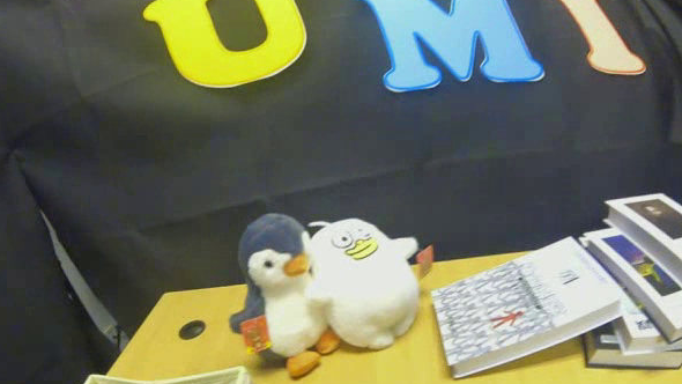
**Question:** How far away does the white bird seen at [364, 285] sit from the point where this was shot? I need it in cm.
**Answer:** Approx. 47.4 centimetres.

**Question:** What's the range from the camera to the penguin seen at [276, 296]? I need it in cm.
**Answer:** Approx. 46.6 centimetres.

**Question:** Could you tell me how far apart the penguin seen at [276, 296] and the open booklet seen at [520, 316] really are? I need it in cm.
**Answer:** Approx. 32.2 centimetres.

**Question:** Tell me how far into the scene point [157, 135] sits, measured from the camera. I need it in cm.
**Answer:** Approx. 75.6 centimetres.

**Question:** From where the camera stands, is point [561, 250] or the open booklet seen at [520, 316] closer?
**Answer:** The open booklet seen at [520, 316].

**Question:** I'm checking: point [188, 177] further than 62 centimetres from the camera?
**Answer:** Yes.

